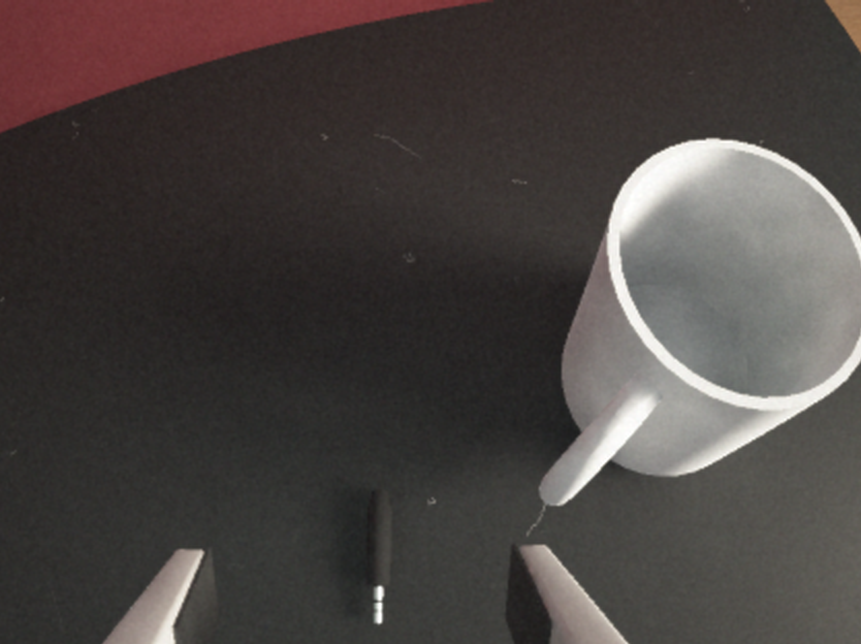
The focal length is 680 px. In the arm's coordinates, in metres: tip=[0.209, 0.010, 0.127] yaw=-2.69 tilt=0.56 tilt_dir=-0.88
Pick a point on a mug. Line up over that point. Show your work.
Mug: pixel (717, 304)
Spot straight below the gripper: (412, 586)
Offset right in the image ≈ 0.128 m
Offset up in the image ≈ 0.100 m
Image right, in the arm's axes = (cos(yaw), sin(yaw)) = (cos(-2.69), sin(-2.69)) = (-0.900, -0.436)
Image up, in the arm's axes = (-sin(yaw), cos(yaw)) = (0.436, -0.900)
Move = offset right × image right + offset up × image up = 0.128 × (-0.900, -0.436) + 0.100 × (0.436, -0.900) = (-0.072, -0.146) m
Goal = tip + move = (0.209, 0.010) + (-0.072, -0.146) = (0.137, -0.136) m
Distance to move = √((-0.072)² + (-0.146)²) = 0.163 m
Lined up before the move (within 0.02 m)? 0.163 ≥ 0.02, so no
